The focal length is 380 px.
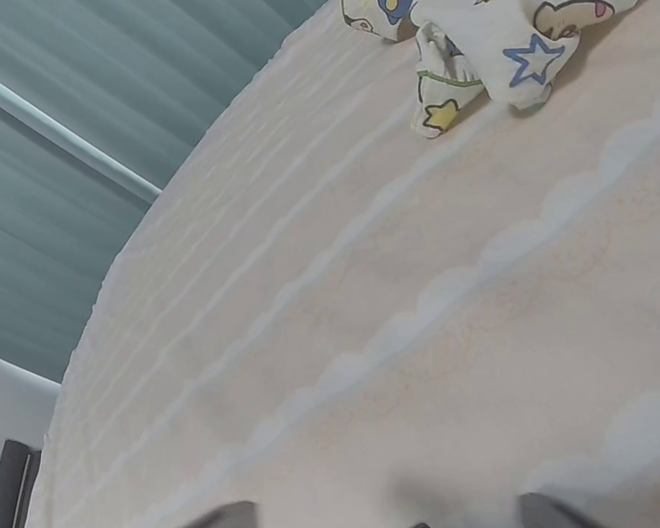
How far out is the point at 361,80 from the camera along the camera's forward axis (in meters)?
0.338

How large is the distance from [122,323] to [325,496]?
596mm

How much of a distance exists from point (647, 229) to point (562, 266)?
2.9 centimetres

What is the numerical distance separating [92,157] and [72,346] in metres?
1.195

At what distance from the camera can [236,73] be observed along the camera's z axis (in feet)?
4.524

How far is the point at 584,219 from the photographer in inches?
4.32

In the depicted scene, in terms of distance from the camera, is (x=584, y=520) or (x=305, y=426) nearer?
(x=584, y=520)

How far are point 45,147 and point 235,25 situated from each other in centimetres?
90.5

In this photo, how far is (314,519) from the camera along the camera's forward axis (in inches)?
4.99

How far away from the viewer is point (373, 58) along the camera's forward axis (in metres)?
0.353

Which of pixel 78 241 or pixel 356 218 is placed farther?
pixel 78 241

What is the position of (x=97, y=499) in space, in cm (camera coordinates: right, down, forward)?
(-25.5, 23.9, 32.7)

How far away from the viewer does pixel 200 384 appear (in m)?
0.257

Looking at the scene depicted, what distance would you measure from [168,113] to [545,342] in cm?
161.5

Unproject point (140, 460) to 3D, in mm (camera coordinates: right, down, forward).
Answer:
(-165, 159, 281)

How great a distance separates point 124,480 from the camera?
290 mm

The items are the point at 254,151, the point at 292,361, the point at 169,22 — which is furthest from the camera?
the point at 169,22

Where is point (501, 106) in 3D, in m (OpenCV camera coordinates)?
(0.082, -0.079, 0.171)

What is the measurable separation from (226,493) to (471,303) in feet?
0.512

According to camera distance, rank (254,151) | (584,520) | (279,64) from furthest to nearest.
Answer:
(279,64) → (254,151) → (584,520)

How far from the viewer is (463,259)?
0.140 metres

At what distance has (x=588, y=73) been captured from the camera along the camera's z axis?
5.48 inches

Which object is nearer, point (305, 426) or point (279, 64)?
point (305, 426)
